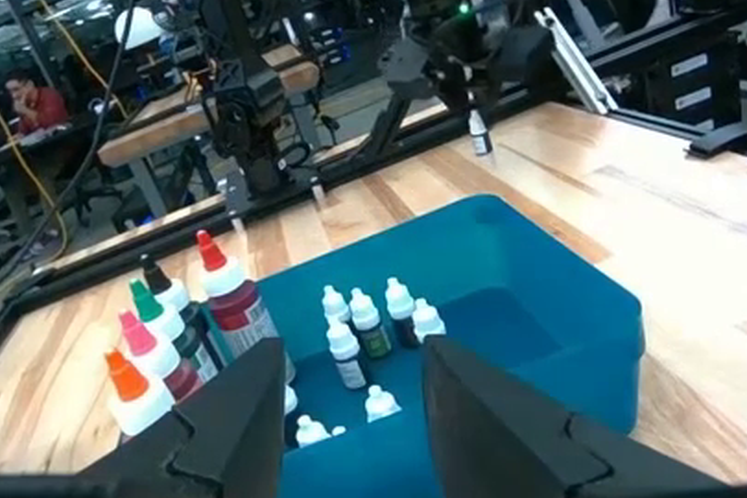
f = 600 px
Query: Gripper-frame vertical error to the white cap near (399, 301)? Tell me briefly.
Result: The gripper should go 103 mm down.
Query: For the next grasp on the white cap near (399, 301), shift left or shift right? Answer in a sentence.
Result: In the photo, the white cap near (399, 301) is found to the right of the gripper.
